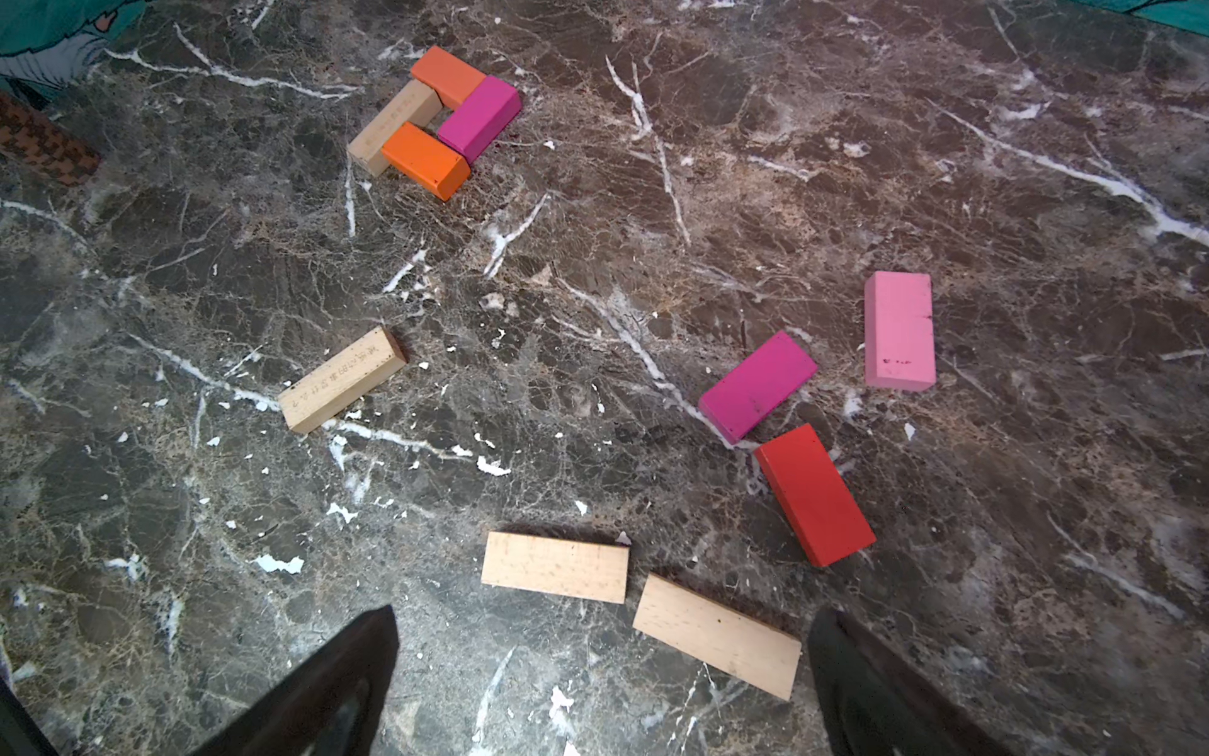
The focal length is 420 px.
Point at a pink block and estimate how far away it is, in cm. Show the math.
Pixel: (899, 330)
Endpoints: (899, 272), (900, 389)
Span in pixels = √((900 - 899)² + (389 - 272)²) = 117 px
True span ≈ 6.3 cm
Depth = focal length · true span / span in pixels = 420 · 6.3 / 117 = 22.6 cm
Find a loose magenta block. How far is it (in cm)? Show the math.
Pixel: (757, 385)
Endpoints: (713, 425), (800, 347)
Span in pixels = √((800 - 713)² + (425 - 347)²) = 117 px
True span ≈ 6.3 cm
Depth = focal length · true span / span in pixels = 420 · 6.3 / 117 = 22.6 cm
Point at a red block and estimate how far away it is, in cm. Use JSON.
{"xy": [813, 492], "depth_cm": 21.3}
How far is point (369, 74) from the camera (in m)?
0.35
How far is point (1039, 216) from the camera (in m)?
0.26
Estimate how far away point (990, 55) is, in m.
0.29
